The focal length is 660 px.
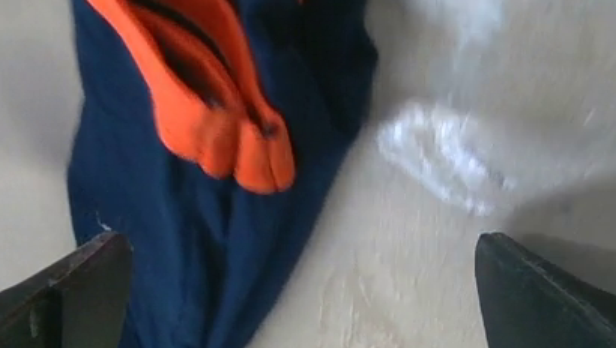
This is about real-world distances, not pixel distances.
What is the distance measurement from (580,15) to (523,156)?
3.3 centimetres

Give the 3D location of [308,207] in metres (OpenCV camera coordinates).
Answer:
(0.000, 0.009, 0.179)

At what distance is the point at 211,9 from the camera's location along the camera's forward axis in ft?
0.498

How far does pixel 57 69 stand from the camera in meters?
0.259

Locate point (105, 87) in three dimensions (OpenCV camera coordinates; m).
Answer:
(-0.061, -0.026, 0.196)

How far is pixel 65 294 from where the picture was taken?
109 millimetres

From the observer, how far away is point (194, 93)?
14.8 centimetres

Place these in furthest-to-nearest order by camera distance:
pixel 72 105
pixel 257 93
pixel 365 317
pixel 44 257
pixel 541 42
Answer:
pixel 44 257
pixel 72 105
pixel 365 317
pixel 257 93
pixel 541 42

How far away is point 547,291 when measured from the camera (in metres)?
0.106

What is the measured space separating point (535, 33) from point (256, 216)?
82 millimetres

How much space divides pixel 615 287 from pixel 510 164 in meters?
0.034

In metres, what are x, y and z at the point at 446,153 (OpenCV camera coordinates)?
(0.032, -0.005, 0.152)

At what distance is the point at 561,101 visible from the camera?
0.129 metres

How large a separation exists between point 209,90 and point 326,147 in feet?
0.101

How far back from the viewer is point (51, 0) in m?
0.240

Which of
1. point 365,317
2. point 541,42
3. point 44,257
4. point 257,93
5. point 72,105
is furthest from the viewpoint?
point 44,257

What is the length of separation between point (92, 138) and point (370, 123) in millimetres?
106

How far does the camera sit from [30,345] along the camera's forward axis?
9.6cm

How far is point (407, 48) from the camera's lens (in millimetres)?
147

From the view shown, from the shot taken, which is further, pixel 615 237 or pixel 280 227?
pixel 280 227

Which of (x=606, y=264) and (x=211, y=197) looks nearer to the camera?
(x=606, y=264)

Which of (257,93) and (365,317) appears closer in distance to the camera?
(257,93)

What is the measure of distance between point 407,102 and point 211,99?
46mm
